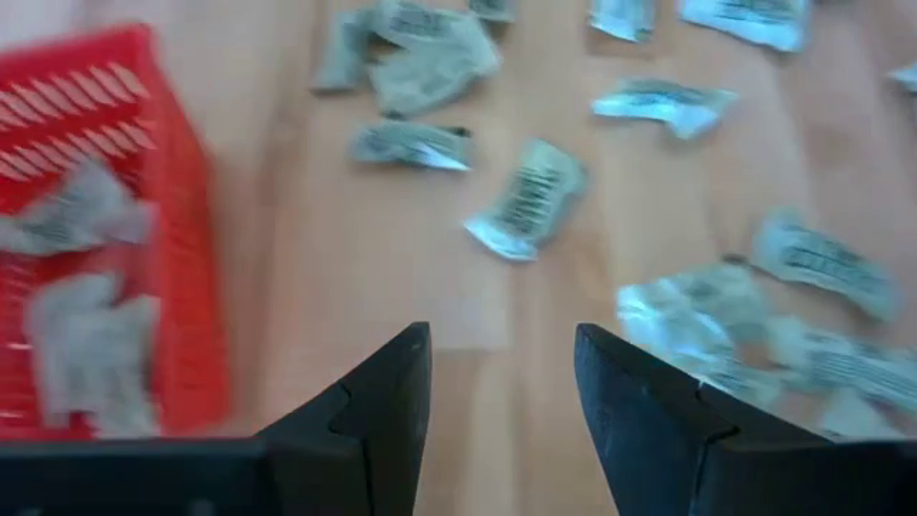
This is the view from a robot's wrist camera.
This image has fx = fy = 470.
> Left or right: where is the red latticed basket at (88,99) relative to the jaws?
In this image, the red latticed basket at (88,99) sits on the gripper's left.
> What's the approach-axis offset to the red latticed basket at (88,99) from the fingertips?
For the fingertips to be even with the red latticed basket at (88,99), the arm must advance 9 cm.
